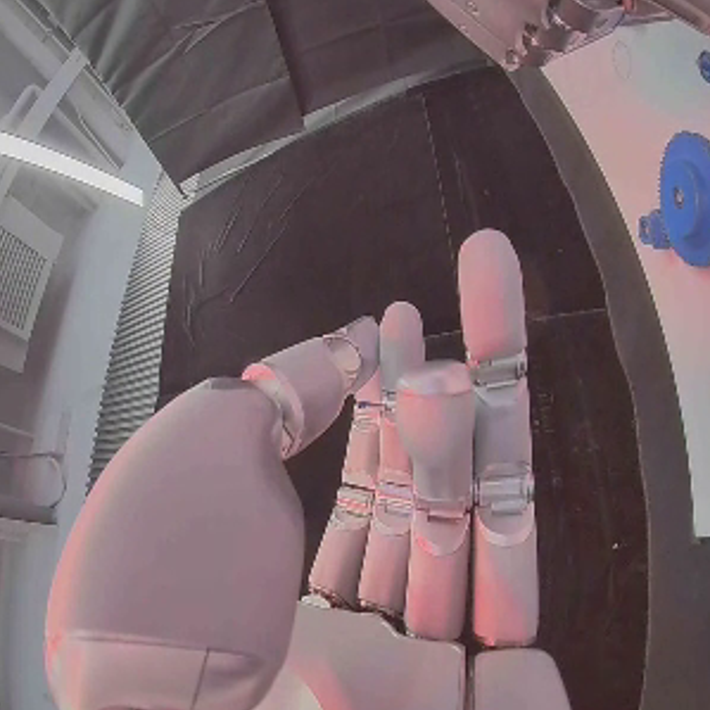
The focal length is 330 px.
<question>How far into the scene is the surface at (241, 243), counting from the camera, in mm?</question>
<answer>1075 millimeters</answer>
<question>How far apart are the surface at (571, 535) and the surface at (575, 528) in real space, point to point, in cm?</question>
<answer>1.5 centimeters</answer>
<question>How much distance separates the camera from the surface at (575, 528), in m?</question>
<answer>0.536 meters</answer>
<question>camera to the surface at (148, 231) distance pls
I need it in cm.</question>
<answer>138.0 centimeters</answer>
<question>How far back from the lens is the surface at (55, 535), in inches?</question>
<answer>38.1 inches</answer>
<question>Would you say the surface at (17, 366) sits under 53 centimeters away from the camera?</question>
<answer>Nope</answer>
